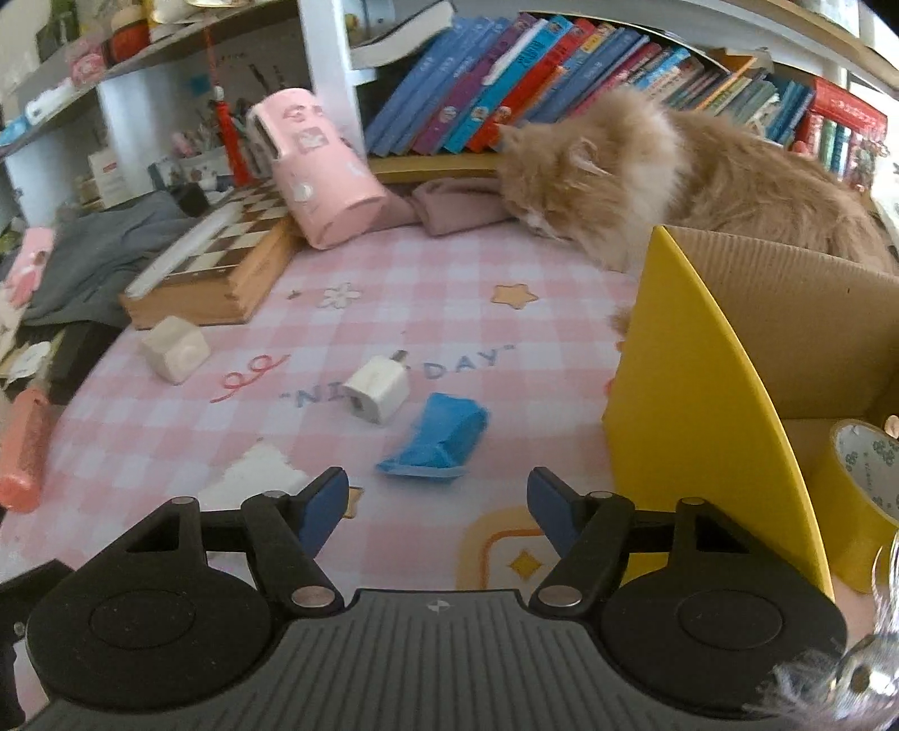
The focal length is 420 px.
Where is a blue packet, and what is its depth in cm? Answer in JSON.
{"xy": [439, 442], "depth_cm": 19.9}
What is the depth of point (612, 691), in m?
0.037
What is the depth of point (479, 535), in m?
0.183
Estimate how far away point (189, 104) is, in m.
0.595
